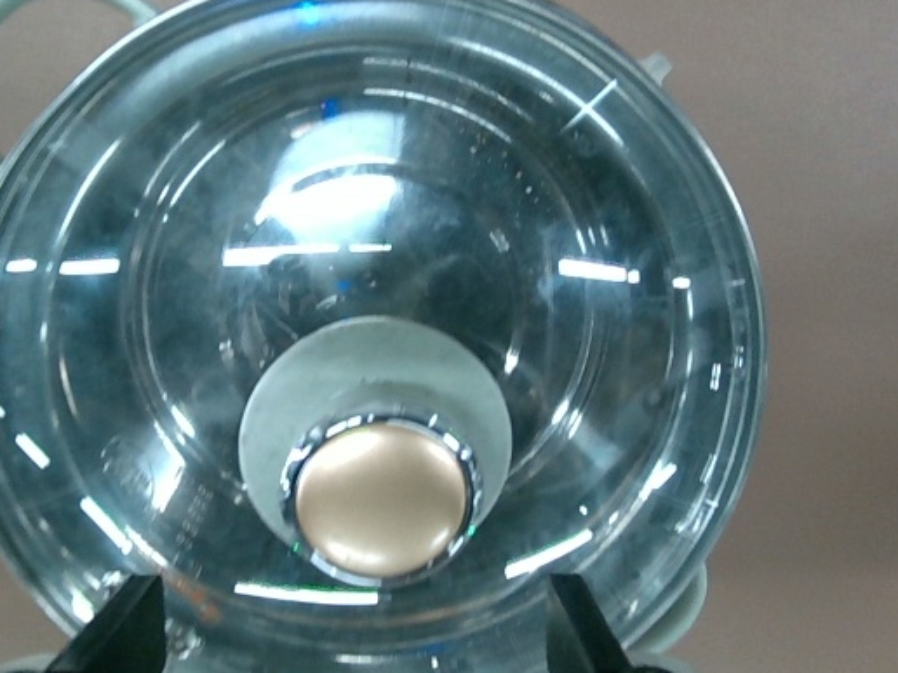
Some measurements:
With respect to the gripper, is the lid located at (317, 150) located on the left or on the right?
Left.
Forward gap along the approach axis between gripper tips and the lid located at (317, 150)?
6.6cm.
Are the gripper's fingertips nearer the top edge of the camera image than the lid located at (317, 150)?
No.
